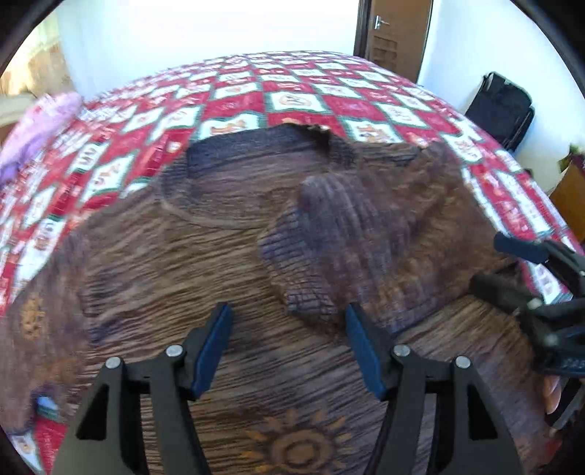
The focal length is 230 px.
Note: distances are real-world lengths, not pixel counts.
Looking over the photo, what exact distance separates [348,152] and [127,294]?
0.223 metres

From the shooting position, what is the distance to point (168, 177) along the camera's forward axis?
0.574 feet

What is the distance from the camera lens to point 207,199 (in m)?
0.169

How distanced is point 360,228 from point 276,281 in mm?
60

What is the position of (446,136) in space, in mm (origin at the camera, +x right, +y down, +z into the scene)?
(287, -202, 284)

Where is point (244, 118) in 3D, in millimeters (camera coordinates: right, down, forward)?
(-53, -168, 249)

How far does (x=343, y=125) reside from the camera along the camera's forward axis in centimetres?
25.9

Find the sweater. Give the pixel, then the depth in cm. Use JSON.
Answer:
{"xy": [219, 256], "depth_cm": 14.1}

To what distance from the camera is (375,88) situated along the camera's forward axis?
395mm

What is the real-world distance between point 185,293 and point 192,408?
0.070 m

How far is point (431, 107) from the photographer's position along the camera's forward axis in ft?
1.203

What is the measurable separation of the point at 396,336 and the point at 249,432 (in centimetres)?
9.8

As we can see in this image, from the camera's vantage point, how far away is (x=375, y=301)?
0.121 metres

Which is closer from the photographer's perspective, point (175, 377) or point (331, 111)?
point (175, 377)

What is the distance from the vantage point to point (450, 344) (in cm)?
10.8

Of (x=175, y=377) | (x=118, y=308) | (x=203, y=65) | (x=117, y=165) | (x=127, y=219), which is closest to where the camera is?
(x=175, y=377)

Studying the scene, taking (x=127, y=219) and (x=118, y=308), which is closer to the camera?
(x=118, y=308)

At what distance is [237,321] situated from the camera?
119mm
